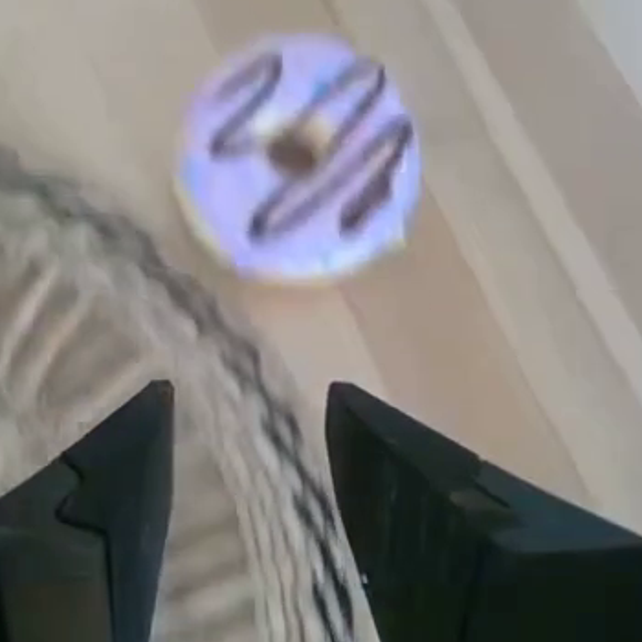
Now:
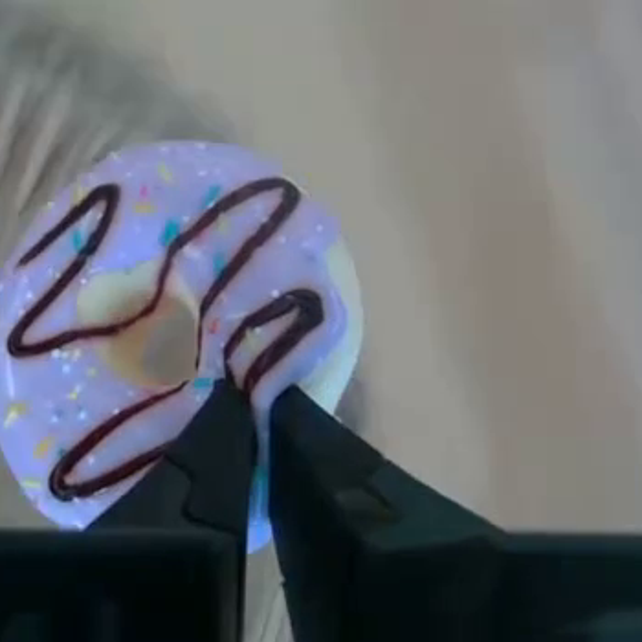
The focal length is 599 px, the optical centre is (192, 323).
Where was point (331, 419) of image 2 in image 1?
on the gripper
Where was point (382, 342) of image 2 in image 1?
hidden
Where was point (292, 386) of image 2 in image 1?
moved
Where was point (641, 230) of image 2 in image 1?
[543, 278]
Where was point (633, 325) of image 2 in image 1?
[550, 363]
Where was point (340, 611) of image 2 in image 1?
on the gripper
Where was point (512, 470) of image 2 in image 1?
hidden
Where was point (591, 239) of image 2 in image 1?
[505, 289]
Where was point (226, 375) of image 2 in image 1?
moved
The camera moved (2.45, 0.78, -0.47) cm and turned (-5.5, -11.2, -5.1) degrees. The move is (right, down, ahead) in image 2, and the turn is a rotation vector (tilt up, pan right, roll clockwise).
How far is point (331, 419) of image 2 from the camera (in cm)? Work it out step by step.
Same point in image 1: it moves with the camera, so can't triangulate
Depth by eye ~ 9.1 cm
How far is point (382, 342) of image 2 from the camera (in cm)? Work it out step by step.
Same point in image 1: hidden, so can't triangulate
Depth by eye ~ 19.6 cm
